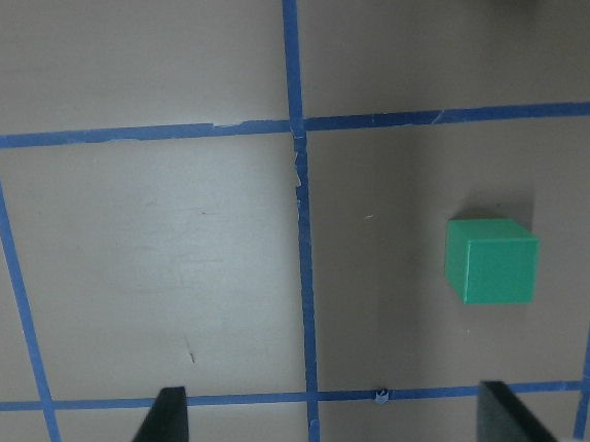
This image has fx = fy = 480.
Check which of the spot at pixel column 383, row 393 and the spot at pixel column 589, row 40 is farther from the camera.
The spot at pixel column 383, row 393.
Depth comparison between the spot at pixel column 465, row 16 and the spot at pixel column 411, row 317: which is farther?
The spot at pixel column 411, row 317.
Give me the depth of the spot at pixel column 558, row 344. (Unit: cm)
Approx. 40.7 centimetres.
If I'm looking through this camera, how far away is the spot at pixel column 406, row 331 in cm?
Approx. 40.5 centimetres.
